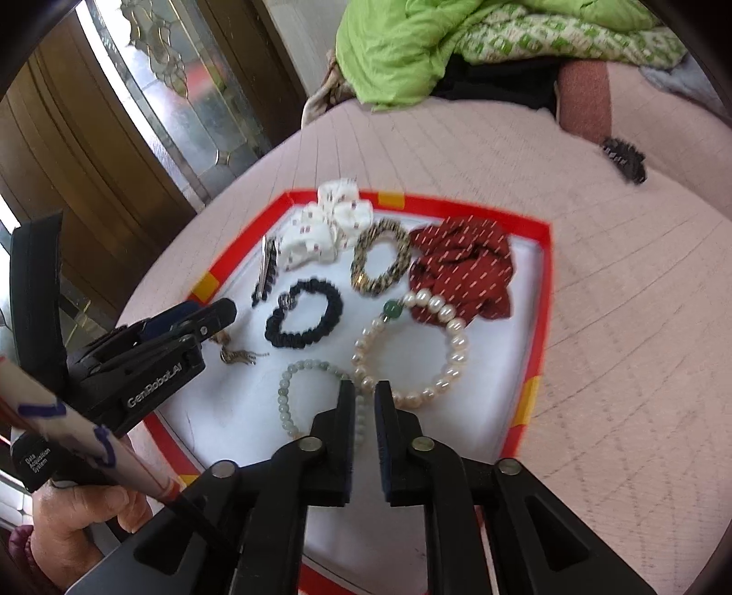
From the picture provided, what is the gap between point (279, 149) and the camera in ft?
1.602

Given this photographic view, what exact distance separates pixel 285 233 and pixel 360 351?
11.9 cm

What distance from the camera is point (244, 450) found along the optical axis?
157 mm

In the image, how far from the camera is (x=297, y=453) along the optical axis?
73 millimetres

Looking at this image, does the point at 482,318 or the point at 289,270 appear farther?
the point at 289,270

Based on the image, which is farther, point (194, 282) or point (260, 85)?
point (260, 85)

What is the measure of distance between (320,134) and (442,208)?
392 mm

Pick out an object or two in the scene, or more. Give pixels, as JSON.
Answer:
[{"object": "pearl bracelet", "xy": [453, 348]}, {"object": "red-rimmed white tray", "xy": [540, 293]}, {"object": "pale green bead bracelet", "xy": [293, 389]}, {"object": "black hair clip", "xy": [624, 157]}, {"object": "glass-panelled wooden door", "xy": [151, 78]}]

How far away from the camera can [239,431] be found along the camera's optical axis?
0.542 ft

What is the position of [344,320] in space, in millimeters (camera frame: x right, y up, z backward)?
(-12, -3, -190)

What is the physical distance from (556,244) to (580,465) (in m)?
0.172

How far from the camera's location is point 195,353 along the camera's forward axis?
119mm

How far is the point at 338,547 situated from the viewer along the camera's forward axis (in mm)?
113

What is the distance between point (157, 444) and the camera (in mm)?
144

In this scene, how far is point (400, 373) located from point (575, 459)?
12.0 cm

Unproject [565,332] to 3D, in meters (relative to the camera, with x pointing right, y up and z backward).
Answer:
(0.136, -0.010, -0.151)

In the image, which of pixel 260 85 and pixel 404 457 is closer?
pixel 404 457

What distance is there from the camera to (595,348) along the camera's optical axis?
13.7cm
